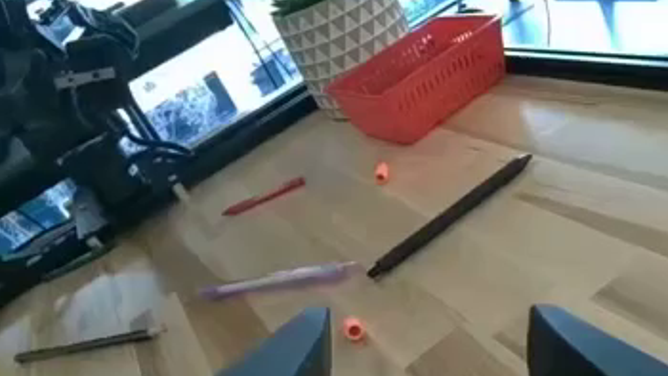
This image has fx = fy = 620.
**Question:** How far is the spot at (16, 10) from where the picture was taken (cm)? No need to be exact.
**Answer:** It's about 54 cm away.

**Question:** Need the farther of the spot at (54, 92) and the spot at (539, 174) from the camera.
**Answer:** It's the spot at (54, 92).

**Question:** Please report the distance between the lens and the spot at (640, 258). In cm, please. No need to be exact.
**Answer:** Estimated at 30 cm.

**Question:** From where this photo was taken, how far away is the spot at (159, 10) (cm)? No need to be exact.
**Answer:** It's roughly 115 cm from the lens.

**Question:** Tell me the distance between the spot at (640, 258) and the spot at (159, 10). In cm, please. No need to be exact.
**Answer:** The distance is about 103 cm.

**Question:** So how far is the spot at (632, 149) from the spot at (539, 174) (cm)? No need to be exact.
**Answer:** Close to 6 cm.

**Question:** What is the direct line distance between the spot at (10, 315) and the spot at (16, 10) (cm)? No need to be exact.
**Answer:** They're about 30 cm apart.

